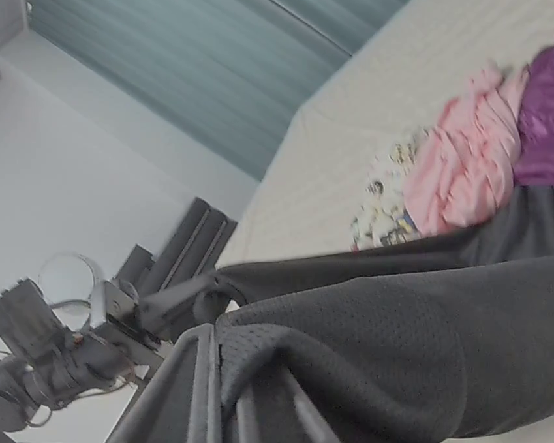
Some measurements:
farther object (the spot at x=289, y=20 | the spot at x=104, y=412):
spot at x=104, y=412
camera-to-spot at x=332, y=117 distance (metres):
1.2
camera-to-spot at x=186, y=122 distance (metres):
2.8
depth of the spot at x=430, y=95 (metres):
0.7
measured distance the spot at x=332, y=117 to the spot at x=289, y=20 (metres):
0.9
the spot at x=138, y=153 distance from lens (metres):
2.7
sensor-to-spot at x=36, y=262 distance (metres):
2.4
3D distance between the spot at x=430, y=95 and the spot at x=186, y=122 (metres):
2.5
